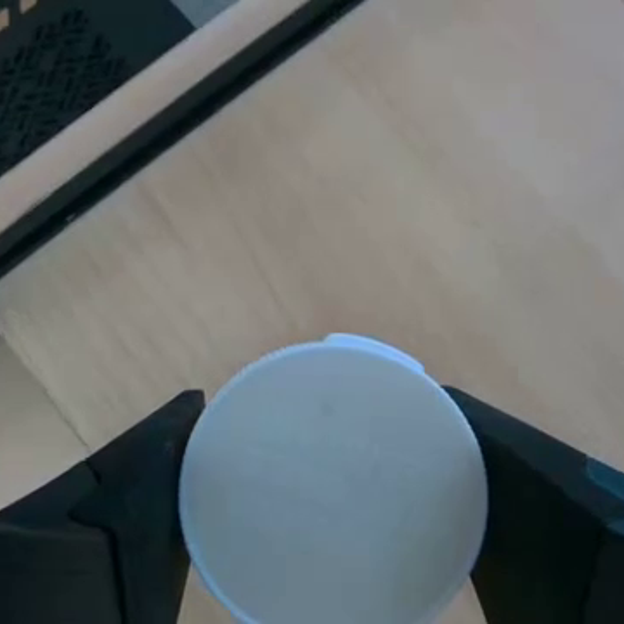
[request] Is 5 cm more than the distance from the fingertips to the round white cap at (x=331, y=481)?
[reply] yes
